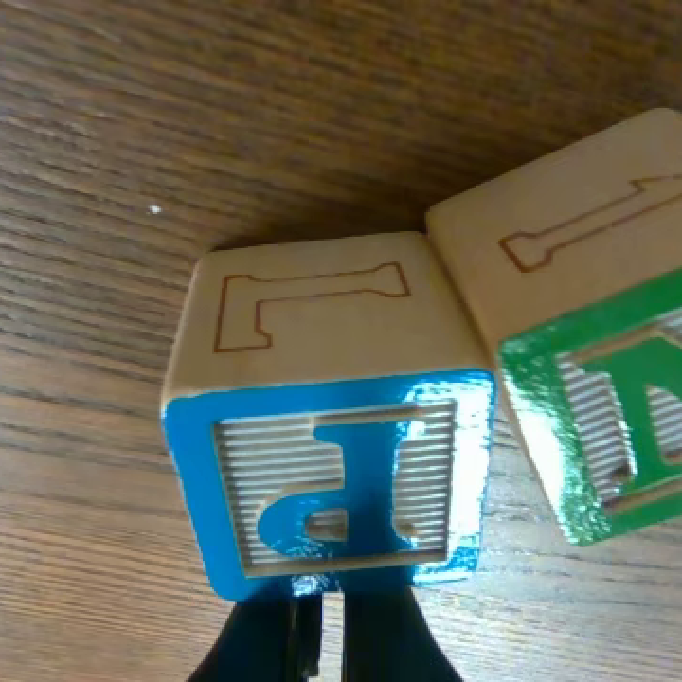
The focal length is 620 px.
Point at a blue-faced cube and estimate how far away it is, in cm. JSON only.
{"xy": [328, 396], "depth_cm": 5.3}
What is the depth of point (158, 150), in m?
0.071
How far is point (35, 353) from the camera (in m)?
0.086
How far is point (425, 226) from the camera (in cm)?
7.7
